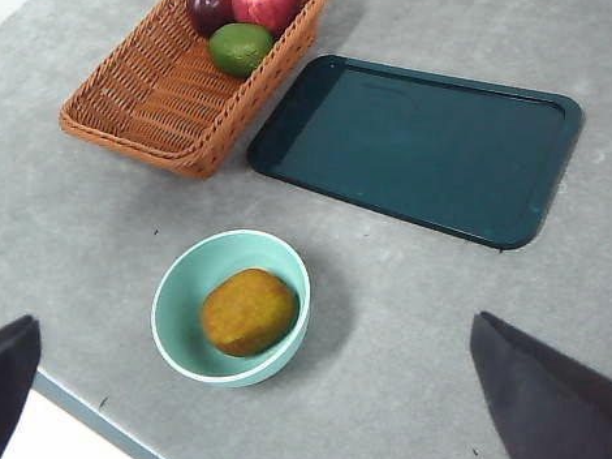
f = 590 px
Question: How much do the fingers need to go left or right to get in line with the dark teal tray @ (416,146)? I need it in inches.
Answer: 5.7 in right

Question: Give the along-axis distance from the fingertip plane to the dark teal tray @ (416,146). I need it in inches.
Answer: roughly 15.8 in

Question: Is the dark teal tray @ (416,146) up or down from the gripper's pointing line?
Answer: down

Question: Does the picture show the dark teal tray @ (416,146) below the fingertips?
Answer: no

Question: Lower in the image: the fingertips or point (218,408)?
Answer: point (218,408)

